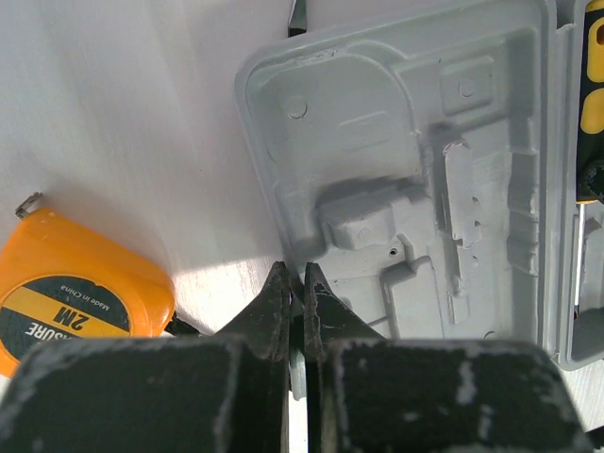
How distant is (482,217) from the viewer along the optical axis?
0.589 ft

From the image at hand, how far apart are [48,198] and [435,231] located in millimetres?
159

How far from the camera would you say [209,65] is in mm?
128

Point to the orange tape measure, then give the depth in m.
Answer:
[75, 293], 0.123 m

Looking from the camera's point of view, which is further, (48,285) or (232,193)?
(232,193)

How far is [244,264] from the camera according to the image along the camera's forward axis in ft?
0.52

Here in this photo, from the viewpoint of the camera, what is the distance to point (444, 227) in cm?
17.3

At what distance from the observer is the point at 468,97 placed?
157 mm

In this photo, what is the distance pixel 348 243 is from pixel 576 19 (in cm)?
12.6

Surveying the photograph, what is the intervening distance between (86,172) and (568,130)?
0.649 ft

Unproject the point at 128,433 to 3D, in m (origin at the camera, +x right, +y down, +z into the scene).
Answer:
(-0.014, 0.016, 0.029)

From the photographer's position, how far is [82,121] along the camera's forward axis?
12.4 cm

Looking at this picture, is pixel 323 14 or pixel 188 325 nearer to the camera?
pixel 323 14

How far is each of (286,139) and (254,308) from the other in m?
0.07

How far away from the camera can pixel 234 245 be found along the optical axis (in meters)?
0.15

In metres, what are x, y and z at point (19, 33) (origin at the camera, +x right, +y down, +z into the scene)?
(-0.088, -0.060, 0.112)

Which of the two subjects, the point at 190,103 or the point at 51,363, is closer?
the point at 51,363

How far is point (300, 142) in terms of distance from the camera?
14.6cm
